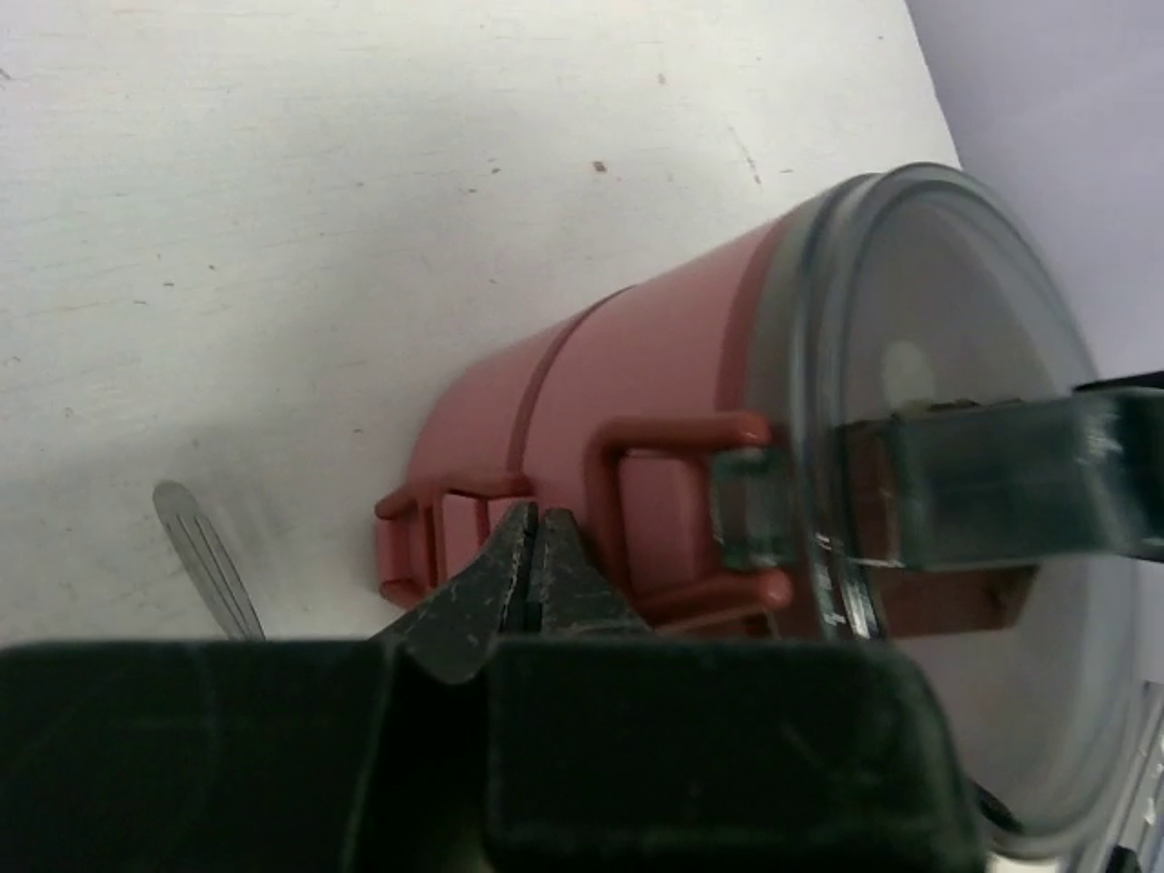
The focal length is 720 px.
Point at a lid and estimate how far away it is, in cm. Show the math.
Position in the image: (943, 471)
Edges: (802, 513), (1117, 508)
Apparent span = √((1117 − 802)² + (513 − 508)²) = 315 px
True span ≈ 4.6 cm
Distance = focal length × true span ÷ apparent span = 720 × 4.6 ÷ 315 = 10.5 cm
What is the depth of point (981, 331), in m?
0.174
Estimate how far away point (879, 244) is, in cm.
13.7
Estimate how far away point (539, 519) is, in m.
0.137
